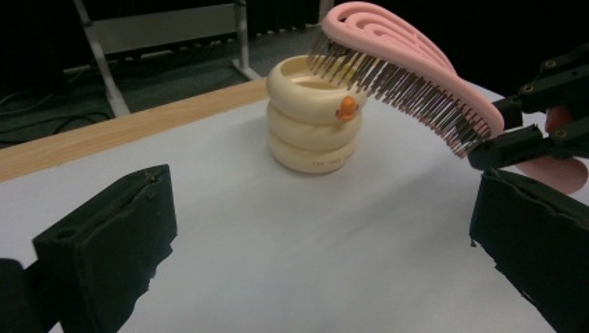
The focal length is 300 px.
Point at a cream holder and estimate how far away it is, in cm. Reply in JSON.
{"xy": [313, 108], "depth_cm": 27.2}
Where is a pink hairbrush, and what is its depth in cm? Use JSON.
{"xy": [393, 56], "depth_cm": 13.8}
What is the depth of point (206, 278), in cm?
23.6
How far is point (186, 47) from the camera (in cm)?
203.0
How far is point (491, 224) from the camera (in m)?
0.08
